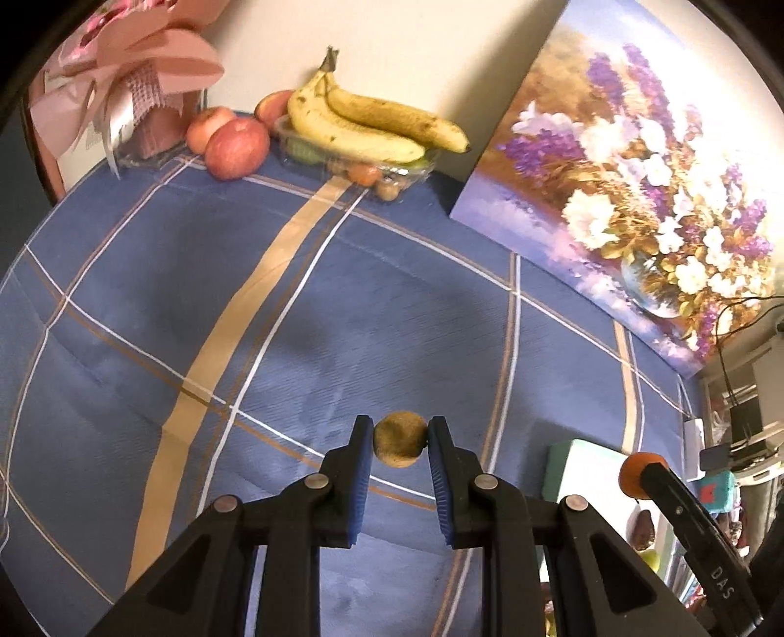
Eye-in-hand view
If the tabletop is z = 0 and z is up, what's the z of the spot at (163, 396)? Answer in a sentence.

Its height is 0 cm.

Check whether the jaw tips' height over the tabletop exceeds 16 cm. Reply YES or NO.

NO

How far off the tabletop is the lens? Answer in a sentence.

It's 21 cm up.

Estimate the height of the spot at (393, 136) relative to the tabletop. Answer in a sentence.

Its height is 6 cm.

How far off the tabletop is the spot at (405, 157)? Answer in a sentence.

It's 5 cm up.

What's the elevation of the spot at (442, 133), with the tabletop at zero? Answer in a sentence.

Its height is 9 cm.

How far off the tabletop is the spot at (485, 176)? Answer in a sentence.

It's 6 cm up.

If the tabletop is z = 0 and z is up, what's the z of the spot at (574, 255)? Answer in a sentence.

Its height is 4 cm.

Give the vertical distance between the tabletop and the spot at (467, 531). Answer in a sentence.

It's 14 cm up.

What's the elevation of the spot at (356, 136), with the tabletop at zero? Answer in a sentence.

It's 6 cm up.

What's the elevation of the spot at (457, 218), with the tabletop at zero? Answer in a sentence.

It's 0 cm up.

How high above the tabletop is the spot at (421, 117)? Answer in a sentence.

It's 9 cm up.

